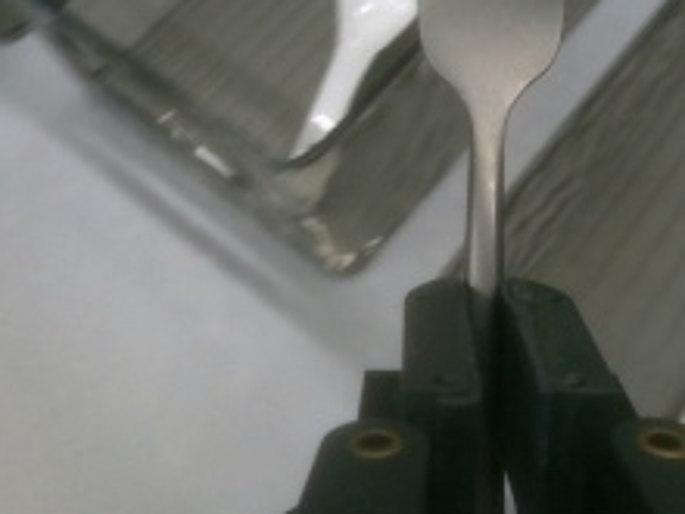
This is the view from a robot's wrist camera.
farther from camera (pixel (674, 334) vs pixel (611, 443)) = Pixel (674, 334).
farther from camera (pixel (116, 440) vs pixel (521, 20)) = Pixel (116, 440).
farther from camera (pixel (1, 425) vs pixel (272, 23)) = Pixel (272, 23).
pixel (160, 179) camera depth = 10.9 in.
real distance pixel (272, 23) to pixel (160, 179) = 3.3 in.
